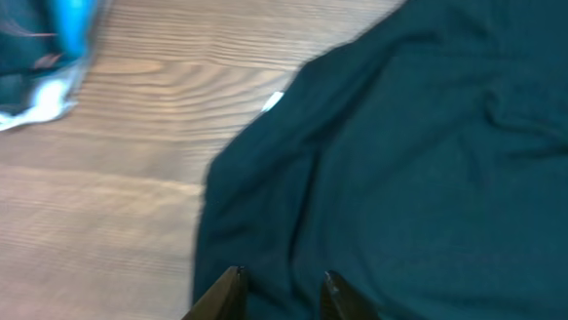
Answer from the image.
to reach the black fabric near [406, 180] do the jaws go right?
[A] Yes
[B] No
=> A
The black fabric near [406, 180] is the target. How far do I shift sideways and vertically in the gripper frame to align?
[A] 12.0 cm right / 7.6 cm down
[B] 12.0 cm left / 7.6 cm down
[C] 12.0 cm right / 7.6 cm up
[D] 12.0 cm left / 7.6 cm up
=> A
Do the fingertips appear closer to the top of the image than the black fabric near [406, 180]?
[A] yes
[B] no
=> B
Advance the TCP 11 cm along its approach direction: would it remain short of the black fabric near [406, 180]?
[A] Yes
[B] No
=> A
